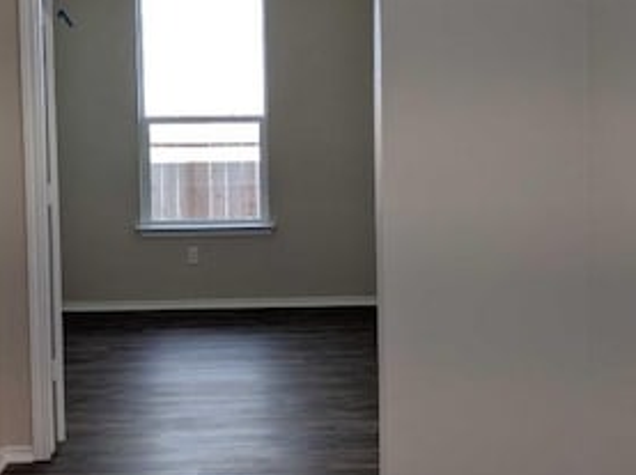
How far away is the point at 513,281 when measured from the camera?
3.03 m

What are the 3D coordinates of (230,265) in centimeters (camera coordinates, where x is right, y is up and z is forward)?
(-62, -19, 724)

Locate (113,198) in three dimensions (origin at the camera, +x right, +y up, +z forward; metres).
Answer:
(-1.44, 0.28, 7.16)

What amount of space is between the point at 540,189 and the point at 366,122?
13.8 feet

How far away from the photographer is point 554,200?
9.84ft

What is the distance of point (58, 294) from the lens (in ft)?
14.3

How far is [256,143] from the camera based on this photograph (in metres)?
7.16

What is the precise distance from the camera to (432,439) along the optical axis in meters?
3.09

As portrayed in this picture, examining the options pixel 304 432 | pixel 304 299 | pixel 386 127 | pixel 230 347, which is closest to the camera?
pixel 386 127

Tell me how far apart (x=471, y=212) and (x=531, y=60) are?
47 cm

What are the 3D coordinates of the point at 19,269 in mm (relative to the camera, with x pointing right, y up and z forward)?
(-1205, -128, 4111)

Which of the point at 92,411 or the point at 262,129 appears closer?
the point at 92,411

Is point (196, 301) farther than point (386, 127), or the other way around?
point (196, 301)

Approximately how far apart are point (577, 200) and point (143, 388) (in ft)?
9.80

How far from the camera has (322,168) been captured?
719 centimetres

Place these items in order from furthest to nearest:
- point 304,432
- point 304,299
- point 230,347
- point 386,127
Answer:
point 304,299 → point 230,347 → point 304,432 → point 386,127

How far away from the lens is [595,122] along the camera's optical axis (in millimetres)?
2898

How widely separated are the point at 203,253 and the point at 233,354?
1.37m

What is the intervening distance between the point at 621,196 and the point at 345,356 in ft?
11.2

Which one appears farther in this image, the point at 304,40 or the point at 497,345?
the point at 304,40

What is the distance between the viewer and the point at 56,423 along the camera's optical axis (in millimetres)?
4367

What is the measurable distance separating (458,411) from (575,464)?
384 millimetres

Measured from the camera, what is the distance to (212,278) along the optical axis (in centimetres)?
726
